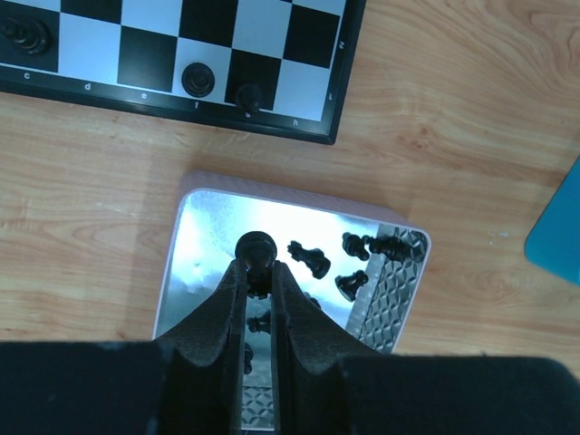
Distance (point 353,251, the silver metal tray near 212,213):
110 millimetres.
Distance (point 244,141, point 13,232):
165 millimetres.
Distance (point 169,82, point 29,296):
178 millimetres.
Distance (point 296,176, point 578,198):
233 millimetres.
